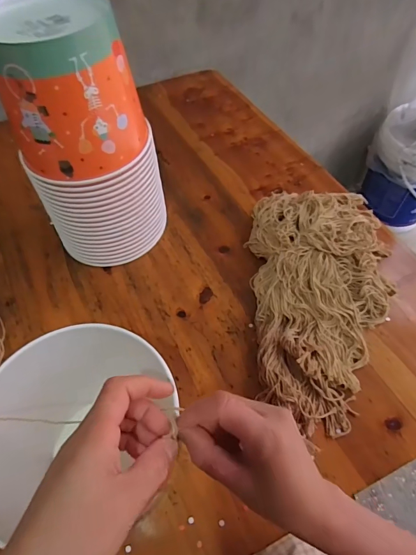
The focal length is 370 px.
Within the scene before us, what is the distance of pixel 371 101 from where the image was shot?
4.224 ft

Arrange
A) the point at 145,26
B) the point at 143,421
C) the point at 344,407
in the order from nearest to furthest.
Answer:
the point at 143,421, the point at 344,407, the point at 145,26

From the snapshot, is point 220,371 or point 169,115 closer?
point 220,371

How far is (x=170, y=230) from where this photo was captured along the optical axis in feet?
1.881

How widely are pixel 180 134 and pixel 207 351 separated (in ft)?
1.516

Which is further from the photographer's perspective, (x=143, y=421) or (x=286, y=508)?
(x=143, y=421)

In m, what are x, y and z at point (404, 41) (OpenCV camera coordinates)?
(0.602, -0.714, 1.172)

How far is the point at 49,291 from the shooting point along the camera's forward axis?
1.689ft

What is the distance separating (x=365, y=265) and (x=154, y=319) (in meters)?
0.282

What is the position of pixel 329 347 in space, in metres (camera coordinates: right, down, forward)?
(0.141, 0.083, 0.421)

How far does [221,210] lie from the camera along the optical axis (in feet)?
1.958

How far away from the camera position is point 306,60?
1085 mm

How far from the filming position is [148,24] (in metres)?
0.849

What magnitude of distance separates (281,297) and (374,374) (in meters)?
0.138

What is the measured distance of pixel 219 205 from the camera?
0.606 m

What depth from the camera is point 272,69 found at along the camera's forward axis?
41.71 inches

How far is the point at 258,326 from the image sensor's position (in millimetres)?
449

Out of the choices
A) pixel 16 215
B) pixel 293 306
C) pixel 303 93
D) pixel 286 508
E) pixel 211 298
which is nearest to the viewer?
pixel 286 508

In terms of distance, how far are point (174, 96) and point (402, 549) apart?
0.832 metres

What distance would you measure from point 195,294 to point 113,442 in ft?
0.973

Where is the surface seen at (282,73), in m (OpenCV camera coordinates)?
(0.214, -0.575, 1.084)

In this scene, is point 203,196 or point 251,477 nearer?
point 251,477

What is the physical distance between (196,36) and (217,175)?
46.2 centimetres
